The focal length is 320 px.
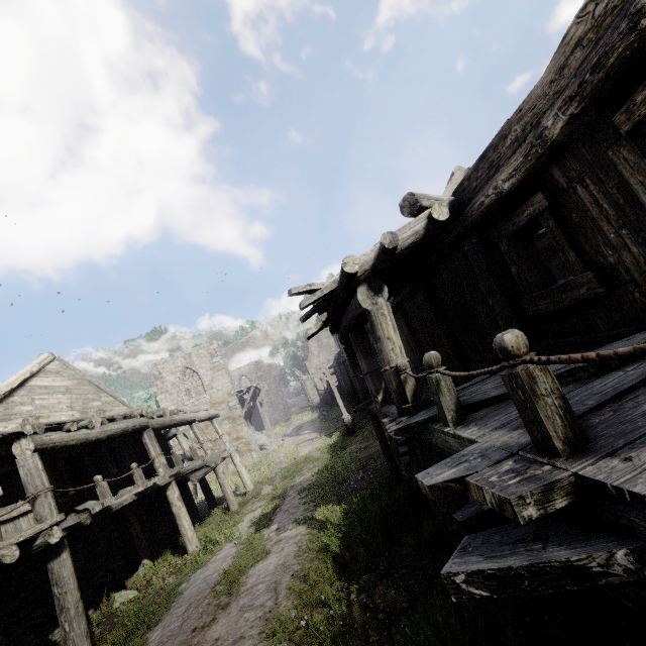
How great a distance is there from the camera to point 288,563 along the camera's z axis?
21.4 feet

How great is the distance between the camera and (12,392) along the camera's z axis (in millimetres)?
10789

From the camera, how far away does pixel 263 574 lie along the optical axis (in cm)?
655

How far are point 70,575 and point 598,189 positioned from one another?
11451 mm

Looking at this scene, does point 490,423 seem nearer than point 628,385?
No

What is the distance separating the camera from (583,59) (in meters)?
3.04

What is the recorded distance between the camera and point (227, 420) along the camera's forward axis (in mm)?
27688

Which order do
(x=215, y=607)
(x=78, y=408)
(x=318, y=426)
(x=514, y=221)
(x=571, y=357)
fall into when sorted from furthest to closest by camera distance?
(x=318, y=426), (x=78, y=408), (x=215, y=607), (x=514, y=221), (x=571, y=357)

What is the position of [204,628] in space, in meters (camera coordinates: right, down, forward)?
(-2.05, 5.29, 5.59)

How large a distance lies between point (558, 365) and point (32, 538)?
10159 mm

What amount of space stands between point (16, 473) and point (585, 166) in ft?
47.4

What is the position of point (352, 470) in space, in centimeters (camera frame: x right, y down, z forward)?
(113, 560, 1223)

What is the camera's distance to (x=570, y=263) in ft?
12.9

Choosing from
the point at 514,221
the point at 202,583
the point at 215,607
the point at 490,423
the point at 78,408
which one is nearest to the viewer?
the point at 490,423

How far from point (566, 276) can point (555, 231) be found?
46.0ft

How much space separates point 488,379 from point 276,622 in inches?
191

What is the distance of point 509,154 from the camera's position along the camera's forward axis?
168 inches

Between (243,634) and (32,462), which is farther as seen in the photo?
(32,462)

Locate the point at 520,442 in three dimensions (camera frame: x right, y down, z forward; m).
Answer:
(1.39, 0.84, 2.27)

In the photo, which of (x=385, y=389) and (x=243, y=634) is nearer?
(x=243, y=634)

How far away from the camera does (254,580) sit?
648 centimetres

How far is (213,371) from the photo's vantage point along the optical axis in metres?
28.7

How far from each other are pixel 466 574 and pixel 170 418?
14741mm
